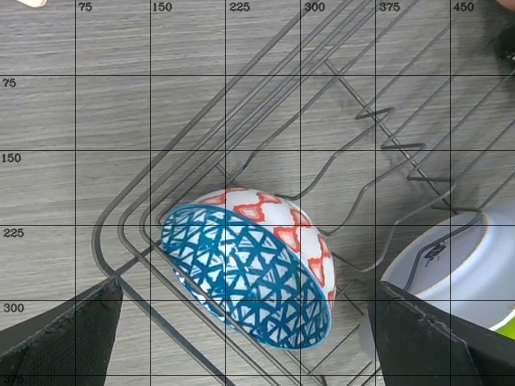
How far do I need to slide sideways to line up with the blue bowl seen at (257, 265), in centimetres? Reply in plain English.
To be in line with the blue bowl seen at (257, 265), the fingertips should slide 0.4 centimetres to the right.
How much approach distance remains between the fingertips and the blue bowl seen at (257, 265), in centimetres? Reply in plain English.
Counting only the direction the gripper points, the blue bowl seen at (257, 265) is ahead of the jaw tips by 9.1 centimetres.
